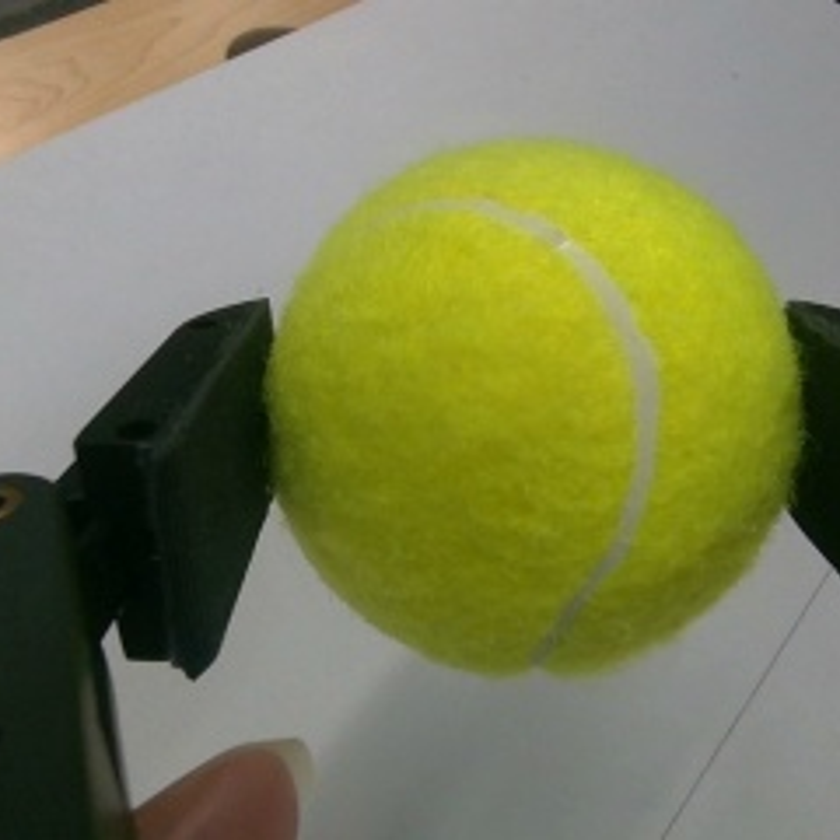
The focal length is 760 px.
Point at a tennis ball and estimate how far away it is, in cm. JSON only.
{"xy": [533, 386], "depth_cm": 8.1}
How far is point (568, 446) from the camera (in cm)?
8.2
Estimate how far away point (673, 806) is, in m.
0.180
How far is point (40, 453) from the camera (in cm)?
20.9
